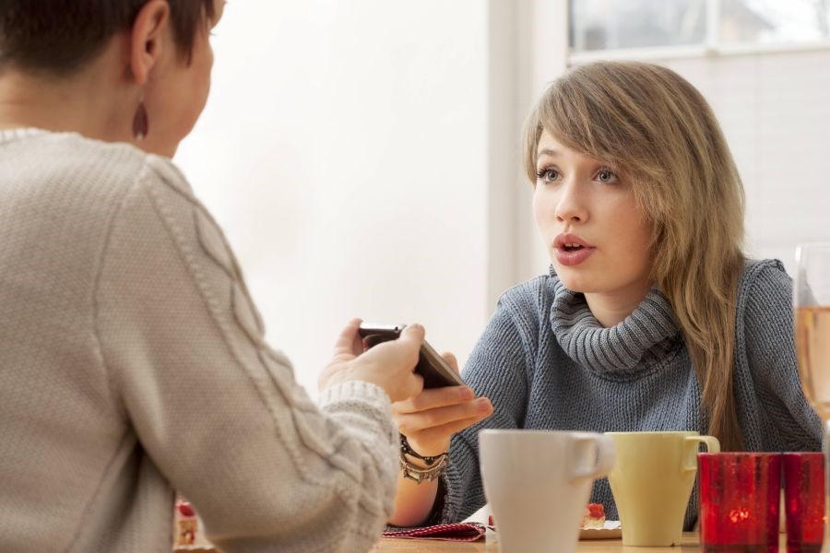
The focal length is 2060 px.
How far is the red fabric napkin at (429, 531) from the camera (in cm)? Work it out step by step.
Endpoints: (384, 531), (485, 531)
True size ≈ 8.9 cm
Size in the image = 485 - 384 = 101 px
Depth = focal length * true size / size in the image = 2060 * 8.9 / 101 = 181.5 cm
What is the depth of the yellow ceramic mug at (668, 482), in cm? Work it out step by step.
Endpoints: (663, 431), (663, 547)
True size ≈ 9.8 cm
Size in the image = 547 - 431 = 116 px
Depth = focal length * true size / size in the image = 2060 * 9.8 / 116 = 174.0 cm
